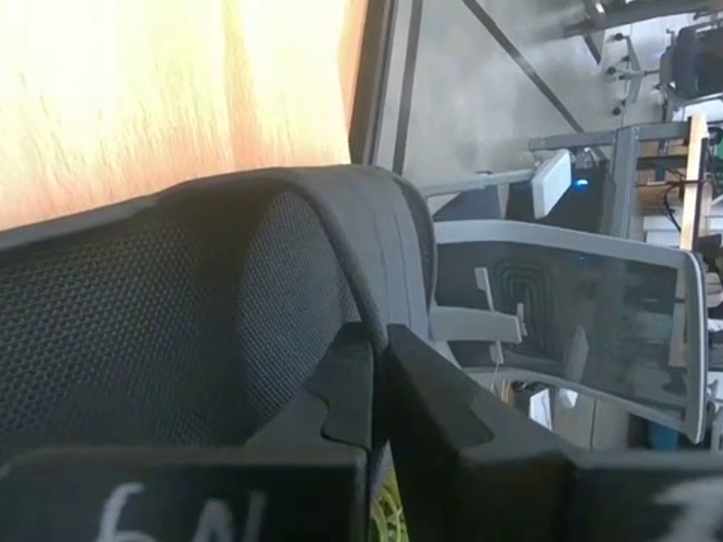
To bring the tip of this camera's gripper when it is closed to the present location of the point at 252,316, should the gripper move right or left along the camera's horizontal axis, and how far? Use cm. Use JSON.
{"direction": "left", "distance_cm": 2.8}

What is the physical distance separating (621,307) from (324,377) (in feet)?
3.75

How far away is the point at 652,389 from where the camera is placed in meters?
1.09

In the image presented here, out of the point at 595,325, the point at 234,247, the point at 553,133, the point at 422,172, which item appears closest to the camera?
the point at 234,247

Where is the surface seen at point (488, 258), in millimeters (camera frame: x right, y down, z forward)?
(310, -31, 1236)

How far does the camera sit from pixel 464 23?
2.29 meters

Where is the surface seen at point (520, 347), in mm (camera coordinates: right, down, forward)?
(413, 199, 1320)

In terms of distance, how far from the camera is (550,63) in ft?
10.29

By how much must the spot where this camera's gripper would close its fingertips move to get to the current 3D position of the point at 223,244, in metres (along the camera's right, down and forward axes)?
(-0.033, -0.025, 0.004)

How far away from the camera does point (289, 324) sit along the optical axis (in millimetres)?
126

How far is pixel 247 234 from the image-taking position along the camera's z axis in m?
0.12

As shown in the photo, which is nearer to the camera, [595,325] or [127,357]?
[127,357]

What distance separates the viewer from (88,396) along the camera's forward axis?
0.10 m

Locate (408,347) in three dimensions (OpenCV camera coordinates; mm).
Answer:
(9, 14, 91)

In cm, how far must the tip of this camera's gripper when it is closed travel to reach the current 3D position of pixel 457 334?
122.8

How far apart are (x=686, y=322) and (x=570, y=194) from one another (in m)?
1.90

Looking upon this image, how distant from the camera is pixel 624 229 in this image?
260.3 cm

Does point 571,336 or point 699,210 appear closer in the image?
point 571,336

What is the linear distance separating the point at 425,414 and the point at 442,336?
128.2cm

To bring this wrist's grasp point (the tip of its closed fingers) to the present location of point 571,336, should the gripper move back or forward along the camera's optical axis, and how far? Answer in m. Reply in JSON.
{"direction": "forward", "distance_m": 1.106}

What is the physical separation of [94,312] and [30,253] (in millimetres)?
16

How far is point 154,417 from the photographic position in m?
0.11

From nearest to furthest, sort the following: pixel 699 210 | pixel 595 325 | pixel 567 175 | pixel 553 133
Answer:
pixel 595 325 < pixel 567 175 < pixel 699 210 < pixel 553 133

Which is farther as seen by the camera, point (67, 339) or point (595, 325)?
point (595, 325)

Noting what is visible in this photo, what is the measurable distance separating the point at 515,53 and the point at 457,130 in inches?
31.21

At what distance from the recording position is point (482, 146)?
253.8 centimetres
